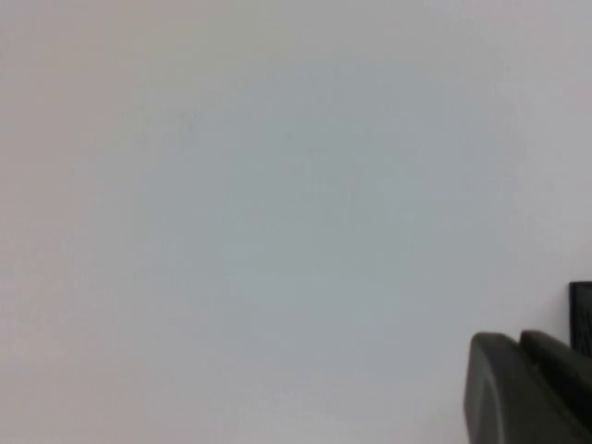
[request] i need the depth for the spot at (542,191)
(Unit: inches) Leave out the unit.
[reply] 23.3
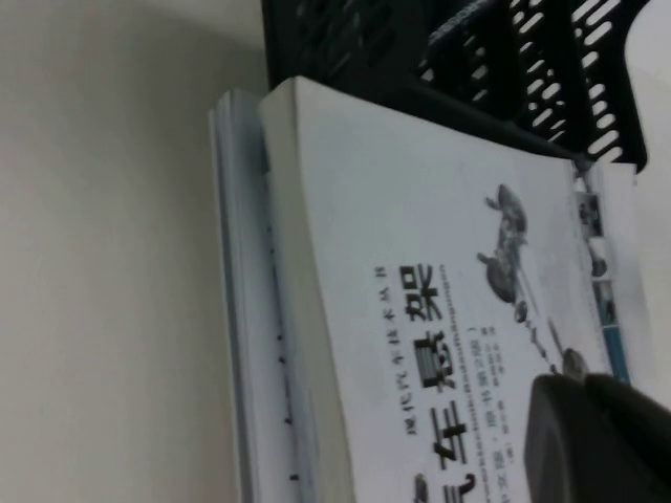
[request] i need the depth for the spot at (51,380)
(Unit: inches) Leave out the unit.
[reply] 9.3
